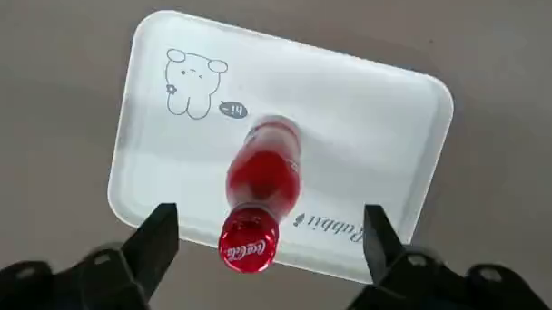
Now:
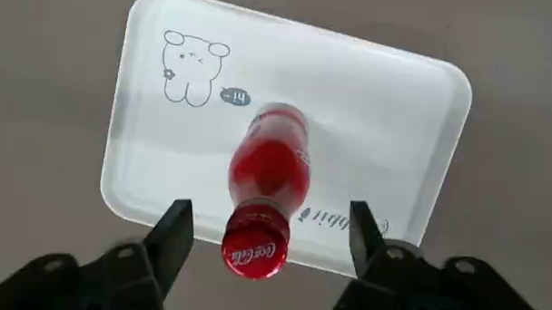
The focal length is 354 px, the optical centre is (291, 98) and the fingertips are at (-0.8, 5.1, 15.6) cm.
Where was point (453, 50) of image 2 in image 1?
[436, 64]
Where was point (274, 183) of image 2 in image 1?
[266, 189]
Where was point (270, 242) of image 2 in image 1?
[260, 240]
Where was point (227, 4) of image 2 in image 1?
[225, 25]
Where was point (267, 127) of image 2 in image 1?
[261, 138]
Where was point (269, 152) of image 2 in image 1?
[262, 161]
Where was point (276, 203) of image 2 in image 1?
[267, 207]
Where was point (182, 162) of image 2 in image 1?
[183, 170]
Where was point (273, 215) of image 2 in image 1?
[264, 217]
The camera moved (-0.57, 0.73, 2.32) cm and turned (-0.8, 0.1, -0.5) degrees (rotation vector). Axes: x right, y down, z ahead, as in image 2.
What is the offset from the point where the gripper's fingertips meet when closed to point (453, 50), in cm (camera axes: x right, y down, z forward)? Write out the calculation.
In image 1: (436, 64)
Lens distortion: small
Without the rotation = (436, 64) rotated by (0.8, -0.1, 0.5) degrees = (436, 60)
Parallax in x = 436 - 453 = -17 px
Pixels from centre = 436 - 291 = 145 px
Depth = (focal length * move right - pixels from centre * move ahead) / parallax = (354 * (-0.57) - 145 * 2.32) / (-17) = (-201.78 - 336.4) / (-17) = -538.18 / (-17) = 31.7 cm
Right of the camera = (x - centre x) * depth / focal length = (453 - 291) * 31.7 / 354 = 14.5 cm
Down from the camera = (y - centre y) * depth / focal length = (50 - 98) * 31.7 / 354 = -4.3 cm
From the fingertips = (right, down, depth) - fingertips = (14.5, -4.3, 31.7) - (-0.8, 5.1, 15.6) = (15.3, -9.4, 16.1) cm
Between the fingers? no
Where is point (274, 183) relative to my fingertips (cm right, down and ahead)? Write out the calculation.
In image 1: (266, 189)
Lens distortion: small
Without the rotation = (266, 189) rotated by (0.8, -0.1, 0.5) degrees = (265, 184)
Parallax in x = 265 - 274 = -9 px, too small to triangulate
Depth by eye ~ 18.0 cm
Right of the camera = (x - centre x) * depth / focal length = (274 - 291) * 18.0 / 354 = -0.9 cm
Down from the camera = (y - centre y) * depth / focal length = (183 - 98) * 18.0 / 354 = 4.3 cm
From the fingertips = (right, down, depth) - fingertips = (-0.9, 4.3, 18.0) - (-0.8, 5.1, 15.6) = (-0.1, -0.8, 2.4) cm
Between the fingers? no
